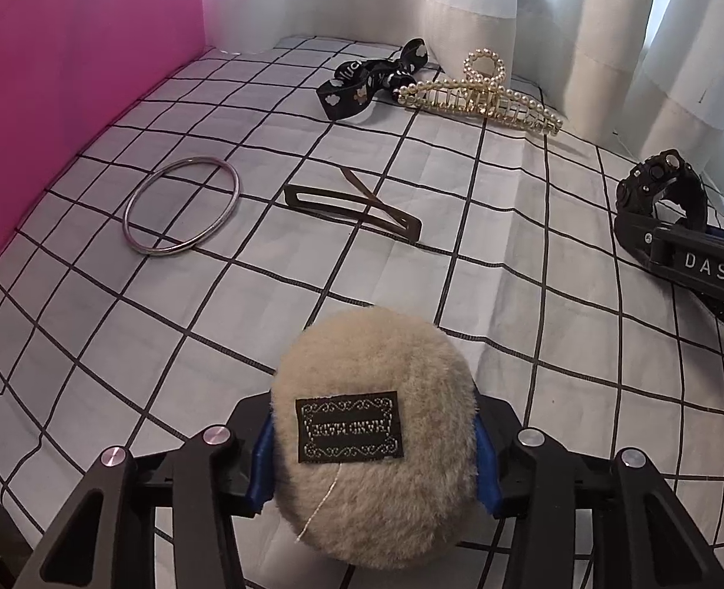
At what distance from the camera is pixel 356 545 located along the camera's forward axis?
67mm

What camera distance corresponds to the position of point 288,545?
0.320 feet

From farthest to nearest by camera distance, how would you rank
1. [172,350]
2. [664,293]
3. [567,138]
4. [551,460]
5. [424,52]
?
[424,52] → [567,138] → [664,293] → [172,350] → [551,460]

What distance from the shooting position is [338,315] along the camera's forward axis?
0.330ft

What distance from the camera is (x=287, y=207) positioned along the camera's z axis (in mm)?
172

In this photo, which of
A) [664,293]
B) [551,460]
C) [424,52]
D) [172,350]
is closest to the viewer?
[551,460]

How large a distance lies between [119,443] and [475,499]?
0.419ft

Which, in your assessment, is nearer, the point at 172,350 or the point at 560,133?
the point at 172,350

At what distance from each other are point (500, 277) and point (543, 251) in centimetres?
3.3

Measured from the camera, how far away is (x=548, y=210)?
0.18 m

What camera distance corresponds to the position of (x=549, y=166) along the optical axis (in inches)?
7.76

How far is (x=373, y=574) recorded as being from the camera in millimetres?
94

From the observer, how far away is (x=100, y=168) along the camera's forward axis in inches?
7.48

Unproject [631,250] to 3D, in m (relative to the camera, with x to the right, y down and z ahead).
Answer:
(0.154, -0.024, 0.162)

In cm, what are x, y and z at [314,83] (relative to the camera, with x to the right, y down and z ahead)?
(-3.7, -15.8, 23.6)

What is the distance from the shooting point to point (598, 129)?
0.681 feet

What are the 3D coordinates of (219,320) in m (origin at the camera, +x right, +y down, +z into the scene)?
(-0.058, 0.011, 0.140)

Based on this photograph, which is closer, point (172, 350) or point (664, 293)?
point (172, 350)

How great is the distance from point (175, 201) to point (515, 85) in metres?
0.28

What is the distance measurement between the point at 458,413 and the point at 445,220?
0.359ft

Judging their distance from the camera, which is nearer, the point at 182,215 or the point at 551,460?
the point at 551,460

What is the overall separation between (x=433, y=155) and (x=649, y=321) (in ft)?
0.51

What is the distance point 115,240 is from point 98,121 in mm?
134
